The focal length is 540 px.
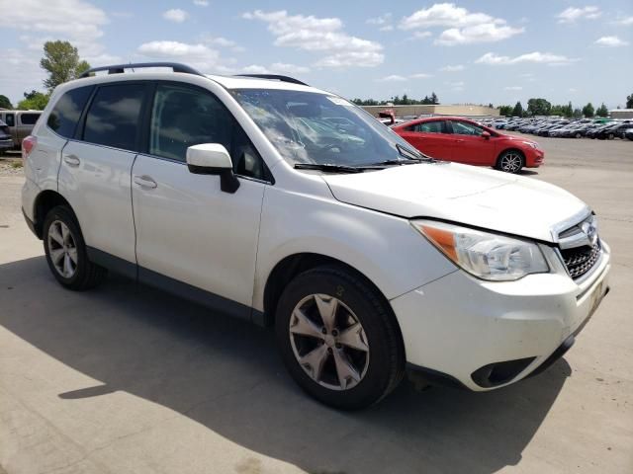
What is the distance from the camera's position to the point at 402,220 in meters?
2.63

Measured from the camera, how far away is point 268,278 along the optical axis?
3139 mm

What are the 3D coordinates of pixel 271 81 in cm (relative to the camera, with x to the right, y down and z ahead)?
(-33, -115, 401)

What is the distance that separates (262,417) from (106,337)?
1.60 meters

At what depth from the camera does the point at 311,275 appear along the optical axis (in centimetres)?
290

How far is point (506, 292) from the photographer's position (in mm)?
2424

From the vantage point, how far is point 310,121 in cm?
360

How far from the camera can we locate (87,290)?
4812mm

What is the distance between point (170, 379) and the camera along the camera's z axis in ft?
10.9

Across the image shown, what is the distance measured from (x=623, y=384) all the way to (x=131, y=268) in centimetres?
340

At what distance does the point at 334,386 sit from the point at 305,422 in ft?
0.80

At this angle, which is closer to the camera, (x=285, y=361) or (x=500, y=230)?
(x=500, y=230)

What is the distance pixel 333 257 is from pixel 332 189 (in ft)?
1.24

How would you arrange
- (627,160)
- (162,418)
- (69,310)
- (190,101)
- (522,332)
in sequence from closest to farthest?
(522,332)
(162,418)
(190,101)
(69,310)
(627,160)

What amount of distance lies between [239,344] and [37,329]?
1533 mm

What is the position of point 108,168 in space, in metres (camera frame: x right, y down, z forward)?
(-1.55, -0.51, 4.04)

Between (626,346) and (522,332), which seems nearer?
(522,332)

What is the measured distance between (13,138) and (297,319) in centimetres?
1892

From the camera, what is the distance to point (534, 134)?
59125 millimetres

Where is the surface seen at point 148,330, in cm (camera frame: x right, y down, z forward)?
(-126, 70, 405)

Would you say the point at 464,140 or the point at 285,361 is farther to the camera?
the point at 464,140

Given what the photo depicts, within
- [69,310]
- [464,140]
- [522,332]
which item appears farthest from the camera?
[464,140]

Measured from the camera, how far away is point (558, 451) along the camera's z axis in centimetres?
266
